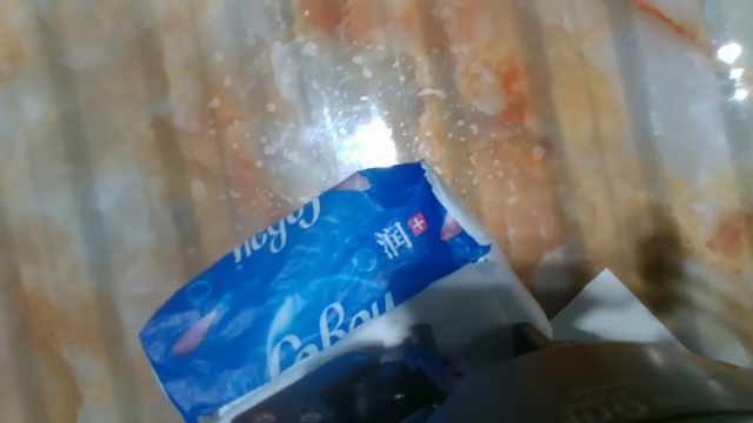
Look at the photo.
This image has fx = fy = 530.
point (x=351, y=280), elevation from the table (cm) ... 3.7
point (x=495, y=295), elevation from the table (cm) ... 4.5
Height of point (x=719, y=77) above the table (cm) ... 0.0
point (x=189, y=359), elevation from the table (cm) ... 4.5
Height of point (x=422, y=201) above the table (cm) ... 3.5
